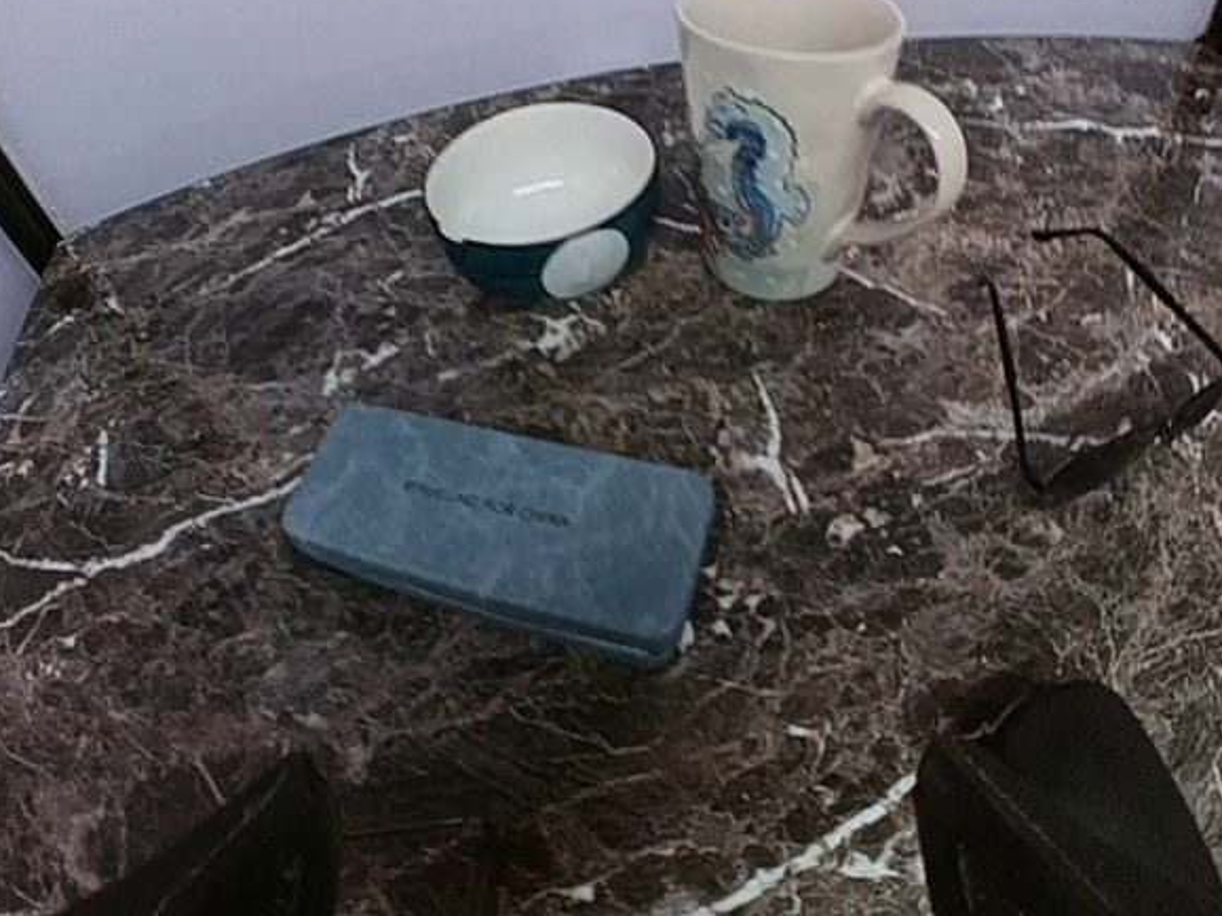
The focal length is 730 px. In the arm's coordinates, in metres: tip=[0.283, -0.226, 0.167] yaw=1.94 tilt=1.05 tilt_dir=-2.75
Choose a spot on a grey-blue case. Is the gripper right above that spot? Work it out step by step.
Grey-blue case: pixel (568, 545)
Where the gripper would land: (653, 841)
Offset right in the picture ≈ -0.026 m
Offset up in the picture ≈ 0.099 m
Picture right, in the arm's axes = (cos(yaw), sin(yaw)) = (cos(1.94), sin(1.94)) = (-0.361, 0.933)
Picture up, in the arm's axes = (-sin(yaw), cos(yaw)) = (-0.933, -0.361)
Move = offset right × picture right + offset up × picture up = -0.026 × (-0.361, 0.933) + 0.099 × (-0.933, -0.361) = (-0.083, -0.060) m
Target = tip + move = (0.283, -0.226) + (-0.083, -0.060) = (0.200, -0.286) m
Length of the move = √((-0.083)² + (-0.060)²) = 0.102 m
Lined up (within 0.02 m)? 0.102 ≥ 0.02, so no
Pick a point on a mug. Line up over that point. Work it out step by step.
Mug: pixel (826, 87)
Where the gripper would land: (653, 841)
Offset right in the picture ≈ 0.075 m
Offset up in the picture ≈ 0.223 m
Picture right, in the arm's axes = (cos(yaw), sin(yaw)) = (cos(1.94), sin(1.94)) = (-0.361, 0.933)
Picture up, in the arm's axes = (-sin(yaw), cos(yaw)) = (-0.933, -0.361)
Move = offset right × picture right + offset up × picture up = 0.075 × (-0.361, 0.933) + 0.223 × (-0.933, -0.361) = (-0.235, -0.011) m
Target = tip + move = (0.283, -0.226) + (-0.235, -0.011) = (0.048, -0.237) m
Length of the move = √((-0.235)² + (-0.011)²) = 0.235 m
Already lined up (within 0.02 m)? 0.235 ≥ 0.02, so no
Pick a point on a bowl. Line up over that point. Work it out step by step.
Bowl: pixel (539, 197)
Where the gripper would land: (653, 841)
Offset right in the picture ≈ -0.046 m
Offset up in the picture ≈ 0.281 m
Picture right, in the arm's axes = (cos(yaw), sin(yaw)) = (cos(1.94), sin(1.94)) = (-0.361, 0.933)
Picture up, in the arm's axes = (-sin(yaw), cos(yaw)) = (-0.933, -0.361)
Move = offset right × picture right + offset up × picture up = -0.046 × (-0.361, 0.933) + 0.281 × (-0.933, -0.361) = (-0.246, -0.144) m
Target = tip + move = (0.283, -0.226) + (-0.246, -0.144) = (0.037, -0.370) m
Length of the move = √((-0.246)² + (-0.144)²) = 0.285 m
Already lined up (within 0.02 m)? 0.285 ≥ 0.02, so no
